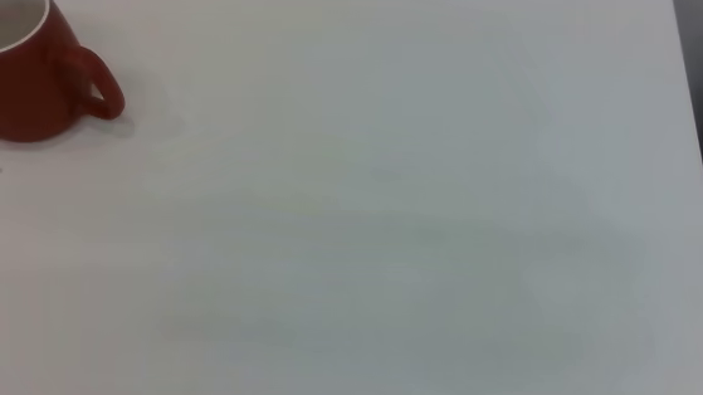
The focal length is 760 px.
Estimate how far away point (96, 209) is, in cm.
52.2
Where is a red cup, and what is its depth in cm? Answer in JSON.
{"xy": [48, 73], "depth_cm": 49.7}
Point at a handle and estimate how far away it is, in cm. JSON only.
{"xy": [79, 58], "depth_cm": 49.5}
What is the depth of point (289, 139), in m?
0.559
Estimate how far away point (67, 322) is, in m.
0.482
